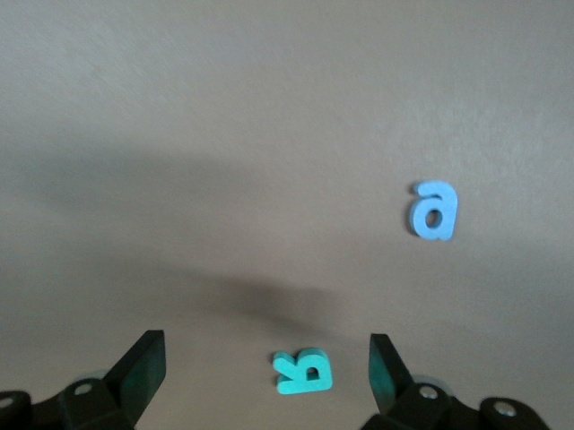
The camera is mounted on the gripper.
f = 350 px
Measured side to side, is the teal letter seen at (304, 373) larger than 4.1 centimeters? no
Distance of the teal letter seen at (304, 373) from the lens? 0.210 meters
